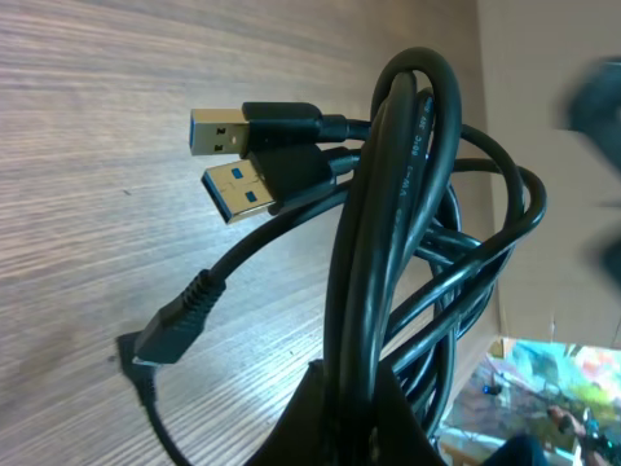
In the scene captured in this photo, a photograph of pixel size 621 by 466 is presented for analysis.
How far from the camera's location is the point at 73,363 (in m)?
0.266

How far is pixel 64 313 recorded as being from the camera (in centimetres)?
26.3

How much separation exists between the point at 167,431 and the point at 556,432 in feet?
8.010

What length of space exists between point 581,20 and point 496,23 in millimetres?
150

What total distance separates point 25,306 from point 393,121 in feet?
0.814

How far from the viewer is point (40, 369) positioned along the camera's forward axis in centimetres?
25.4

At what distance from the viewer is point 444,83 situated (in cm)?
9.5

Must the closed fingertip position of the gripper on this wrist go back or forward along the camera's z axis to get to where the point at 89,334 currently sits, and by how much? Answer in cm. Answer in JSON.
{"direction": "forward", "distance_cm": 17.8}

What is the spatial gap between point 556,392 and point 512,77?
2.014 m

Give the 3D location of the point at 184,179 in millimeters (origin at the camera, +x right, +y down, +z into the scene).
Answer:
(-93, -40, 323)

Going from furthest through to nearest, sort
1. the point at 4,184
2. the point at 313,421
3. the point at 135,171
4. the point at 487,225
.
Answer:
the point at 487,225
the point at 135,171
the point at 4,184
the point at 313,421

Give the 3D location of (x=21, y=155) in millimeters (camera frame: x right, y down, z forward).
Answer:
(-159, -43, 248)

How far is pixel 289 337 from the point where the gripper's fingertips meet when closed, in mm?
317

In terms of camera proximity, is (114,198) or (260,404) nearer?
(114,198)

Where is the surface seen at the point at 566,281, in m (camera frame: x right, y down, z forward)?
(0.510, 0.097, 0.787)

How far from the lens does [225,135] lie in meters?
0.117

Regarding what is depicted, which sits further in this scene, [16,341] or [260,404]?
[260,404]

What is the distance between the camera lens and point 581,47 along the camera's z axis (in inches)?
27.46

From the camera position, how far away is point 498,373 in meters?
2.312

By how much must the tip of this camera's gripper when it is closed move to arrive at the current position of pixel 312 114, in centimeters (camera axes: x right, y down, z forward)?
(-0.8, -7.0, 3.4)

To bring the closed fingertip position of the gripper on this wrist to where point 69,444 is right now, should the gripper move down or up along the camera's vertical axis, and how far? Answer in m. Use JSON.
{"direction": "down", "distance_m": 0.093}

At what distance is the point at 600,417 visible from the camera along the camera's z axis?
2.011 meters

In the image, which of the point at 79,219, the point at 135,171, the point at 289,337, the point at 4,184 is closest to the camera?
the point at 4,184

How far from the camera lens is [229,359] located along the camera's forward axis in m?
0.352

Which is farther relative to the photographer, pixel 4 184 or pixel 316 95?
pixel 316 95
